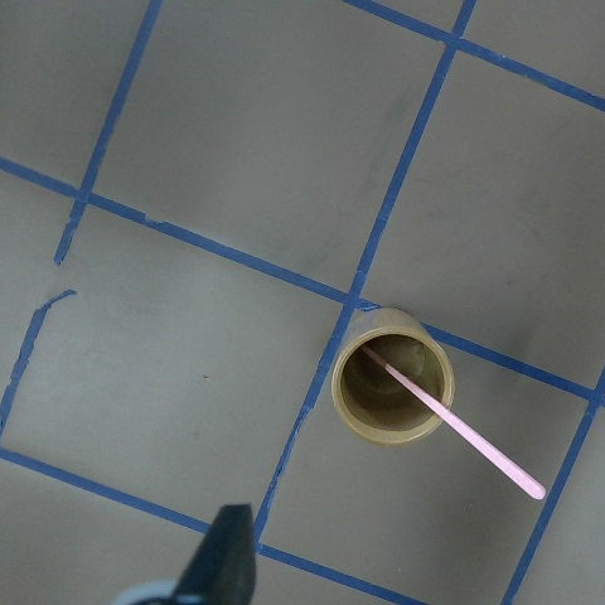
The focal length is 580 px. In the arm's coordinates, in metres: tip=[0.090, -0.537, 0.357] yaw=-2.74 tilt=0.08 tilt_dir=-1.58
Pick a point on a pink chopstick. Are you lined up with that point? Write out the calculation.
Pink chopstick: at (501, 460)
Where the gripper would land: (390, 371)
Gap right in the image ≈ 0.059 m
Gap up in the image ≈ -0.038 m
Image right, in the arm's axes = (cos(yaw), sin(yaw)) = (cos(-2.74), sin(-2.74)) = (-0.920, -0.391)
Image up, in the arm's axes = (-sin(yaw), cos(yaw)) = (0.391, -0.920)
Move = gap right · image right + gap up · image up = 0.059 · (-0.920, -0.391) + (-0.038) · (0.391, -0.920) = (-0.069, 0.012) m
Goal = tip + move = (0.090, -0.537) + (-0.069, 0.012) = (0.021, -0.525) m
Length of the move = √((-0.069)² + 0.012²) = 0.070 m
Lined up (within 0.02 m)? 0.070 ≥ 0.02, so no
